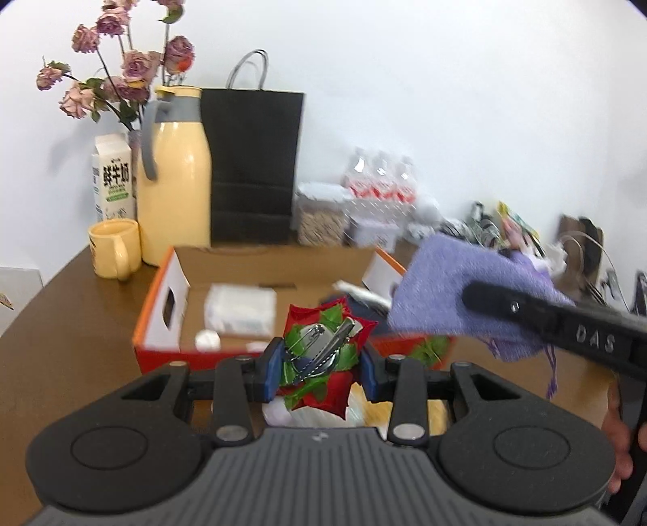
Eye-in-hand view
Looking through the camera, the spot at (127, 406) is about 61 mm away.
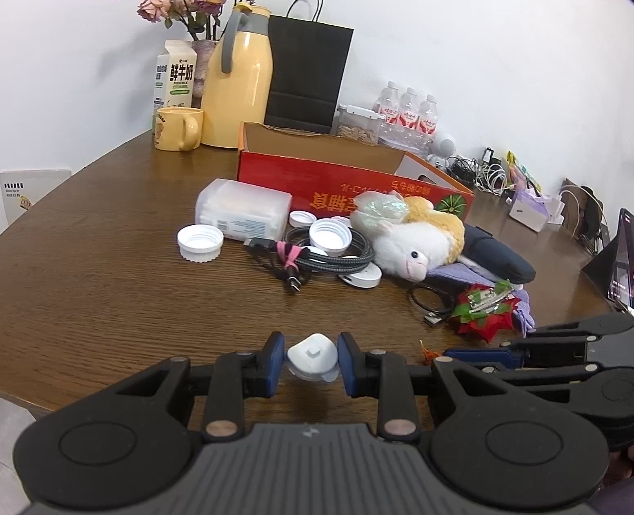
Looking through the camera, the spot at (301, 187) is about 337 mm away.
